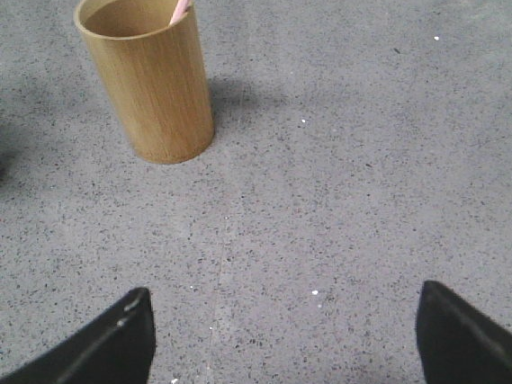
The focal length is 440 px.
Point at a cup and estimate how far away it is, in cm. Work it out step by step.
Location: (147, 58)
Endpoints: (103, 82), (203, 64)
Size in pixels = sqrt((203 - 103)**2 + (82 - 64)**2) = 102 px
Physical size ~ 7.5 cm
Depth = focal length * physical size / size in pixels = 440 * 7.5 / 102 = 32.4 cm
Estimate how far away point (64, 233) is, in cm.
35.7
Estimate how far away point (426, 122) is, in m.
0.43
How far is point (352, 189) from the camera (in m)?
0.39
